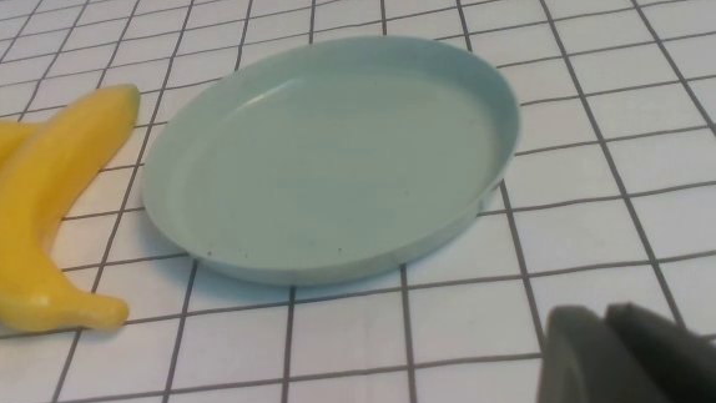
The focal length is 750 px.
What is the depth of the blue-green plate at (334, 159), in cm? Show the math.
Actual size ~ 19.4 cm
Edge pixels: (144, 199), (519, 124)
Apparent size = sqrt((519 - 144)**2 + (199 - 124)**2) = 382 px
Distance = focal length * actual size / apparent size = 750 * 19.4 / 382 = 38.1 cm
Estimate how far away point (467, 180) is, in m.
0.37
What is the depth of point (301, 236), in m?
0.37
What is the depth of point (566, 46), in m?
0.45
